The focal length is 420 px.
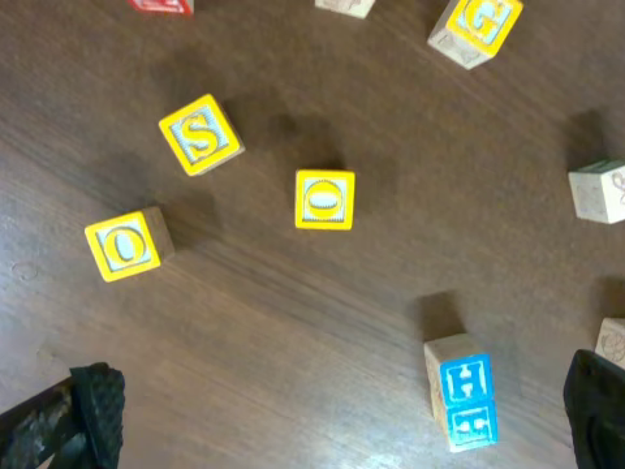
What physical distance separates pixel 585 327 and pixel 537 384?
5.1cm

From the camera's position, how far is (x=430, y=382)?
27.0 cm

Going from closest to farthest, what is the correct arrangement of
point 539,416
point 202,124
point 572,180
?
point 202,124, point 572,180, point 539,416

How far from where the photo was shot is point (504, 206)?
0.852 feet

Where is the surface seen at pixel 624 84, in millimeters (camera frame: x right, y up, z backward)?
(193, 93, -251)

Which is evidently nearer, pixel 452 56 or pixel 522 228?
pixel 452 56

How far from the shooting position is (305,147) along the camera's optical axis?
9.73 inches

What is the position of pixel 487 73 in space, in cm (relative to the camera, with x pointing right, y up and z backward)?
(10.4, 9.6, -24.6)

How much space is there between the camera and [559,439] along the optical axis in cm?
28.9

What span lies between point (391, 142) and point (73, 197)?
18.5 centimetres

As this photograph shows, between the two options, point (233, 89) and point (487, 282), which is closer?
point (233, 89)

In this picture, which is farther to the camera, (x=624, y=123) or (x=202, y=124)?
(x=624, y=123)

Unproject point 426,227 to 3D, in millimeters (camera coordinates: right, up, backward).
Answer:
(71, 4, -259)

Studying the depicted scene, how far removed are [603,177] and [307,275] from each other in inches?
7.00

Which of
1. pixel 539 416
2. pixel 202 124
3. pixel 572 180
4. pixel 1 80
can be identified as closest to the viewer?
pixel 202 124

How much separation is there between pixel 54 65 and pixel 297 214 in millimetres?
155

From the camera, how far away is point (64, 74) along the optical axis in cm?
23.4

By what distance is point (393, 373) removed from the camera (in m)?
0.273

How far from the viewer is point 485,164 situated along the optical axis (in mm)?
255

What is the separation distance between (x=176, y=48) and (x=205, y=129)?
59 mm

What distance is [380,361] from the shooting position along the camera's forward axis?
27.2cm

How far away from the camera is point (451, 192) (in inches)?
10.08

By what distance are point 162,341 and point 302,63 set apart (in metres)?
0.185
